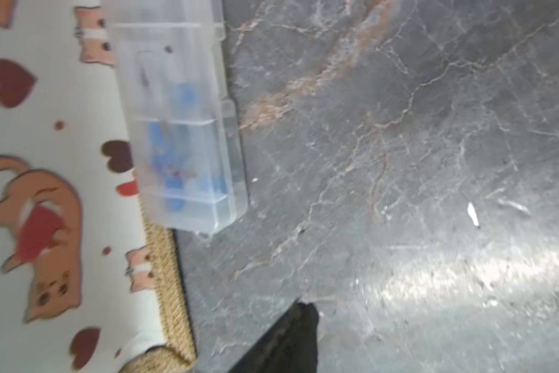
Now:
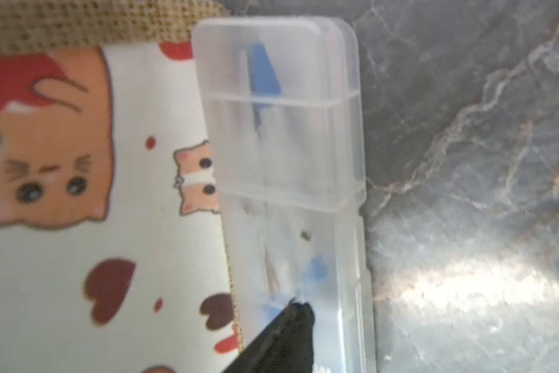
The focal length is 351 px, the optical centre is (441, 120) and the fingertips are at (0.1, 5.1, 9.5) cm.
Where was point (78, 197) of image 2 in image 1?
out of view
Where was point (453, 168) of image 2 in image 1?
[281, 2]
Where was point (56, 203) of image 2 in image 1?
out of view
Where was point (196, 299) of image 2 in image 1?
[97, 139]
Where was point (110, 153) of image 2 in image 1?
out of view
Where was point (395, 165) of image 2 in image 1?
[244, 7]
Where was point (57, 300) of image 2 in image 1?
out of view
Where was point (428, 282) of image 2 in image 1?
[276, 103]
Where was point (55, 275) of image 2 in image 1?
out of view
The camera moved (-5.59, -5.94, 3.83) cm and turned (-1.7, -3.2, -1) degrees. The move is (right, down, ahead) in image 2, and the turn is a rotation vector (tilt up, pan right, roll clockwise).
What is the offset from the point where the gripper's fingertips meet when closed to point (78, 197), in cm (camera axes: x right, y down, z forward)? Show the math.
In image 1: out of view, so can't triangulate
Depth by eye ≈ 8.3 cm
Right of the camera = (x − centre x) × depth / focal length = (78 − 441) × 8.3 / 351 = -8.6 cm
Down from the camera = (y − centre y) × depth / focal length = (197 − 120) × 8.3 / 351 = 1.8 cm
Offset = (right, down, depth) − fingertips = (-8.6, 1.8, 8.3) − (0.1, 5.1, 9.5) = (-8.7, -3.3, -1.2) cm
Would closing now pinch that exact spot? no
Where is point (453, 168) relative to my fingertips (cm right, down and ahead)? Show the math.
In image 1: (281, 2)
Lens distortion: small
With the camera's turn undone = (281, 2) rotated by (1.7, 3.2, 1) degrees = (305, -9)
Parallax in y = -9 − 168 = -177 px
Pixels from centre = -9 − 120 = -129 px
Depth = (focal length × move down − pixels from centre × move ahead) / parallax = (351 × (-5.94) − (-129) × 3.83) / (-177) = (-2084.94 − (-494.07)) / (-177) = -1590.87 / (-177) = 9.0 cm
Right of the camera = (x − centre x) × depth / focal length = (453 − 441) × 9.0 / 351 = 0.3 cm
Down from the camera = (y − centre y) × depth / focal length = (168 − 120) × 9.0 / 351 = 1.2 cm
Offset = (right, down, depth) − fingertips = (0.3, 1.2, 9.0) − (0.1, 5.1, 9.5) = (0.2, -3.9, -0.5) cm
Would closing now pinch that exact spot? no
